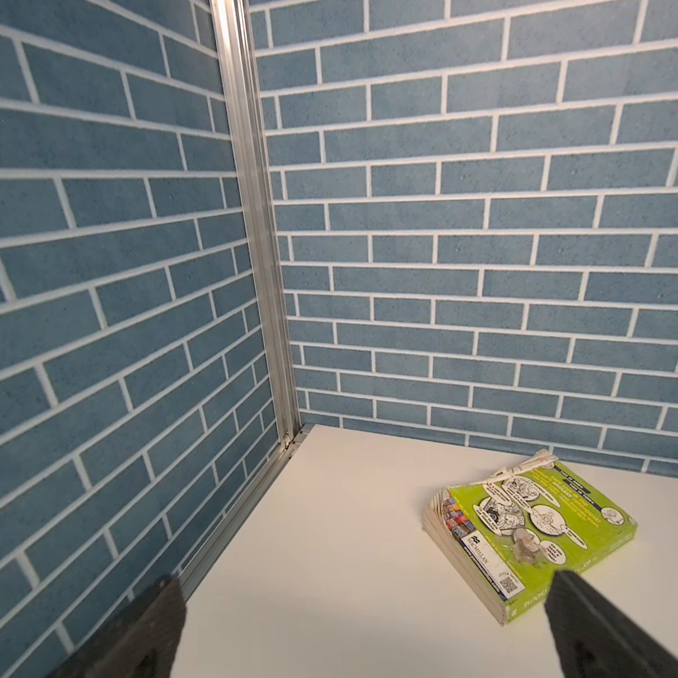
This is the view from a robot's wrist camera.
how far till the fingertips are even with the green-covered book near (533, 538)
20.8 cm

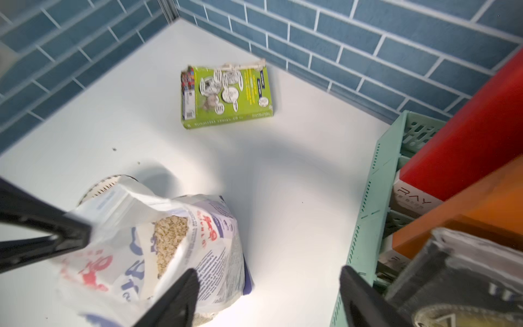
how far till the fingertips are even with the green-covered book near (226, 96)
35.3 cm

